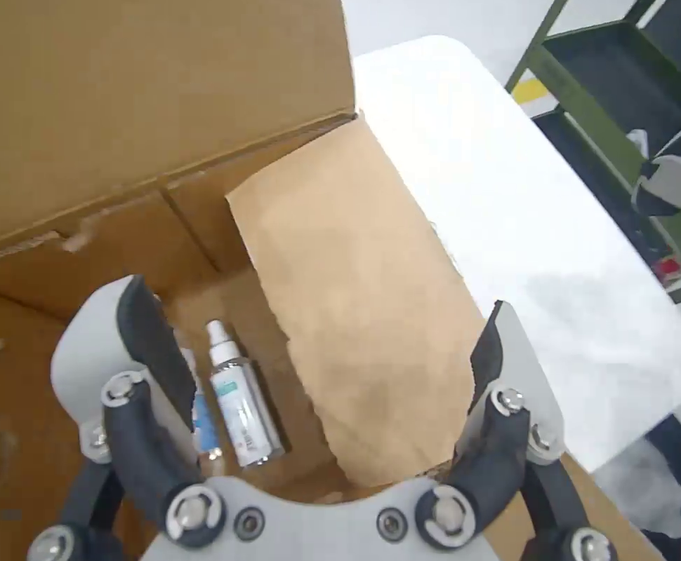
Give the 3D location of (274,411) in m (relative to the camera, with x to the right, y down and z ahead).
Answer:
(-0.065, 0.130, 0.325)

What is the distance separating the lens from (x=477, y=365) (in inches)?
4.27

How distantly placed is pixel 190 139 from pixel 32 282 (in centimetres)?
16.4

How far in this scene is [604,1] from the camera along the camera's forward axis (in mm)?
1648

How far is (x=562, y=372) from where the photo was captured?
36.5 cm

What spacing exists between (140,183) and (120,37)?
3.40 inches

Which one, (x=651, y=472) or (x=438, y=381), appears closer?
(x=438, y=381)

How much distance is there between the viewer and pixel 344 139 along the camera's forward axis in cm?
24.9

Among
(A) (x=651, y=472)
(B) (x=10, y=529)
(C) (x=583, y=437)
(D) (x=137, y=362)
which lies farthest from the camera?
(A) (x=651, y=472)

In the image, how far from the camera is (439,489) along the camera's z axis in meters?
0.060

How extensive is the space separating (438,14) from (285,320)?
183.4 cm

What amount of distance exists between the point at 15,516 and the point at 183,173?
9.37 inches

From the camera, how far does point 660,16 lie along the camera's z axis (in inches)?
37.33

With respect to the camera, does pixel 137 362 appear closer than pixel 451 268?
Yes

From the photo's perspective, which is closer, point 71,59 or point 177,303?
point 71,59

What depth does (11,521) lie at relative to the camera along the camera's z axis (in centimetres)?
16.4

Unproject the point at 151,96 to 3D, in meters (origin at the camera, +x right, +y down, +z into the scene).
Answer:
(-0.117, -0.115, 0.201)

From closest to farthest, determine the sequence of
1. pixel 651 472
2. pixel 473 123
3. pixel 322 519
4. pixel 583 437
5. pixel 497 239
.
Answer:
1. pixel 322 519
2. pixel 583 437
3. pixel 497 239
4. pixel 473 123
5. pixel 651 472

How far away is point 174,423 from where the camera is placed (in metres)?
0.081

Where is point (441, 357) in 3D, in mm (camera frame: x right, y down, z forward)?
(60, 46, 198)

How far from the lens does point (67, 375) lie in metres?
0.075

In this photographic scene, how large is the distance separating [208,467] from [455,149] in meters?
0.472

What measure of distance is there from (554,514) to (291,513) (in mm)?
58
